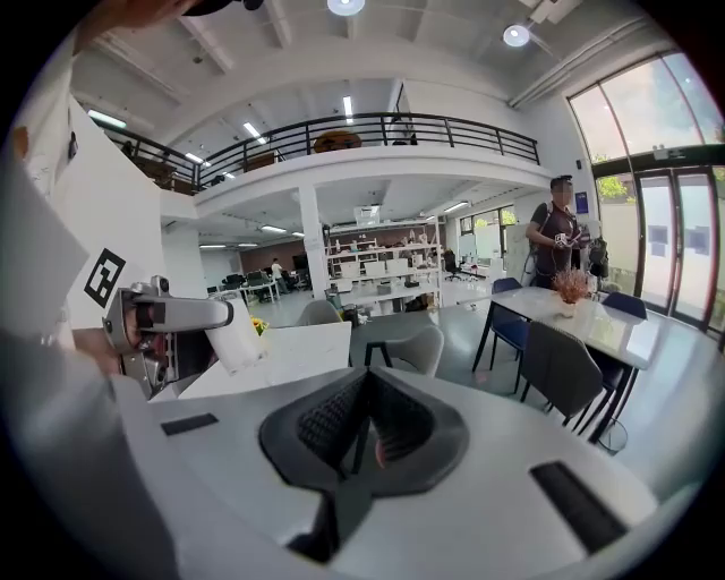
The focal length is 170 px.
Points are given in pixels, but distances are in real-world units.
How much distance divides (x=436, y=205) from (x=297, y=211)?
13.722 feet

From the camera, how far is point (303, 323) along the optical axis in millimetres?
1403

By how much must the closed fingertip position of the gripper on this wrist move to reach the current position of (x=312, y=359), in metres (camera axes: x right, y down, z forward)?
(-0.233, 0.269, 0.588)

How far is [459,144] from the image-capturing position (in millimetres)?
2465

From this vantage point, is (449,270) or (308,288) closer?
(449,270)

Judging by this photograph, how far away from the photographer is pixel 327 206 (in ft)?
14.602

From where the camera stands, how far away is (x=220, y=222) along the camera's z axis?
11.251 ft

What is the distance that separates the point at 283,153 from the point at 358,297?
117.78 inches

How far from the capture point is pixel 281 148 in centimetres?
257.4

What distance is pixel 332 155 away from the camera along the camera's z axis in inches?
88.50

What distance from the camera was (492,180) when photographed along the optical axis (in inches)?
99.33

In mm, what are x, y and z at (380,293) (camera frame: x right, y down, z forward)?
(234, 154, 3120)

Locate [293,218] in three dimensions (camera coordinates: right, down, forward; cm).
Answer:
(-233.9, -215.6, 504.3)

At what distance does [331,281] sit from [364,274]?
0.571 m

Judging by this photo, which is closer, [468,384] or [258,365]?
[258,365]

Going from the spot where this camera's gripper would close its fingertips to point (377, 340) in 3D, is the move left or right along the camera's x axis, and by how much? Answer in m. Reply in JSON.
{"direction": "right", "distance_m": 0.147}

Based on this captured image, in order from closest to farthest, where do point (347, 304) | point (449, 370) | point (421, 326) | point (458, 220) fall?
1. point (449, 370)
2. point (421, 326)
3. point (347, 304)
4. point (458, 220)

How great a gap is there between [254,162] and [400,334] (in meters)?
4.005

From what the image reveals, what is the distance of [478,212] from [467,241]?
3.881 ft

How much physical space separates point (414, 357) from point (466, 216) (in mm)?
6356

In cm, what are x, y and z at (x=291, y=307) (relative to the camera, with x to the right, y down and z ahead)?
(-231.5, 67.5, 499.5)

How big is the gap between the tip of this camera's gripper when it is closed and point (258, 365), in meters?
0.791

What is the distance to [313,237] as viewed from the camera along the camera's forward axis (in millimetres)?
2622

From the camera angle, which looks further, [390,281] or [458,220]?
[458,220]

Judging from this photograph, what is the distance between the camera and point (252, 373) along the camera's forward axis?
0.602 metres

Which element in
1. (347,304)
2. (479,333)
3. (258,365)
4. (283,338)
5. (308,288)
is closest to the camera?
(258,365)

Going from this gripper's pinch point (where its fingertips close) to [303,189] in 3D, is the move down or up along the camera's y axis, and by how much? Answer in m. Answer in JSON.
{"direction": "up", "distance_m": 1.584}
